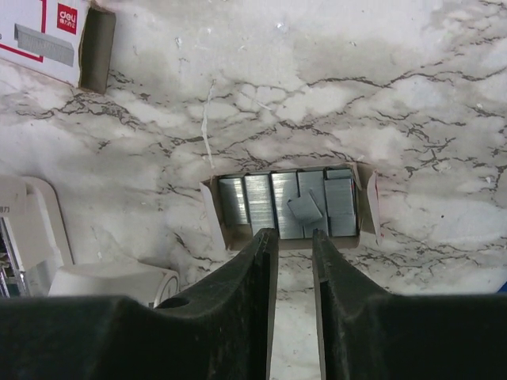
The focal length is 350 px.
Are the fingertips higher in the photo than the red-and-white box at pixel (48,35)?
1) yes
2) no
2) no

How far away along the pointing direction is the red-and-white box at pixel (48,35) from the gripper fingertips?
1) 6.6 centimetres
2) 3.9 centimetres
1) 6.6 centimetres

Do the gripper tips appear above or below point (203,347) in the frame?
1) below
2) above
2) above

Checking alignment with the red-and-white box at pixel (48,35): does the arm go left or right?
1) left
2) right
1) left

